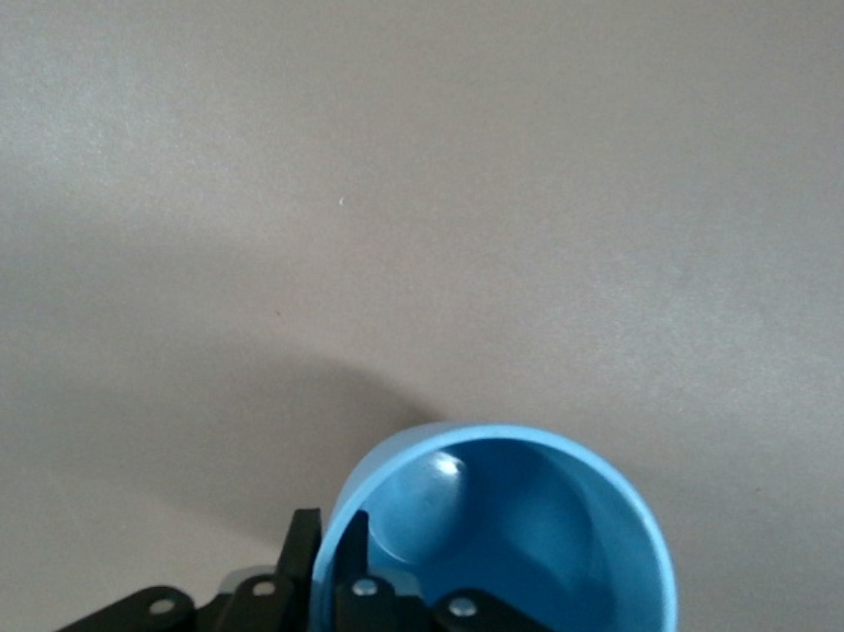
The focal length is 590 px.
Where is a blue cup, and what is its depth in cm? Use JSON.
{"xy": [503, 510], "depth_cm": 19.8}
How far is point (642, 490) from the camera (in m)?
0.220
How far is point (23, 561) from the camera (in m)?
0.234
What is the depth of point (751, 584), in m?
0.220
